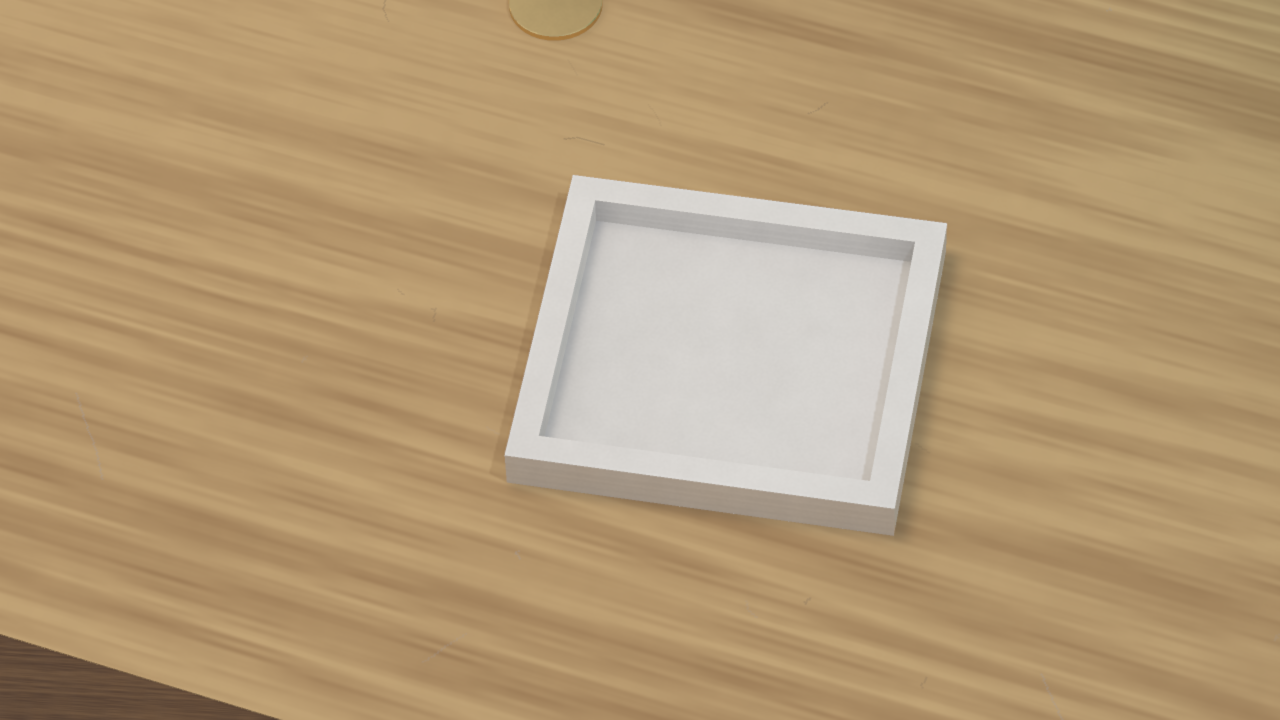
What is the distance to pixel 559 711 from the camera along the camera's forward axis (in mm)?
1086

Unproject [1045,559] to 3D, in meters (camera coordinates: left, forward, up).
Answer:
(-0.094, 1.108, -0.046)

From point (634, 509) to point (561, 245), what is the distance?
2.85 inches

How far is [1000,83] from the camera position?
1.192m

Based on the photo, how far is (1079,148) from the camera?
1179 millimetres

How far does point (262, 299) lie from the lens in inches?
45.57

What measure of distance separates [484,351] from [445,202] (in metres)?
0.047

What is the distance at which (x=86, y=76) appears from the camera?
120.0 cm

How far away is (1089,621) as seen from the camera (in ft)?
3.600

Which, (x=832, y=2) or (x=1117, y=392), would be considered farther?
(x=832, y=2)

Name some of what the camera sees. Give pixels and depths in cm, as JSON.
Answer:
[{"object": "tray", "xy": [729, 355], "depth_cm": 114.0}]

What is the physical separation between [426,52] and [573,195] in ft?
0.222

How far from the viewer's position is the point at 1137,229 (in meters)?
1.164

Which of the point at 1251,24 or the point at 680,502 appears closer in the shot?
the point at 680,502

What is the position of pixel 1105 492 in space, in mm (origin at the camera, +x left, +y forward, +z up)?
(-109, 1118, -31)

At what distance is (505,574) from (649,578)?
3.3 cm

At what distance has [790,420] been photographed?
1.129 meters

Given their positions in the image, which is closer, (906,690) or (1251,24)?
(906,690)
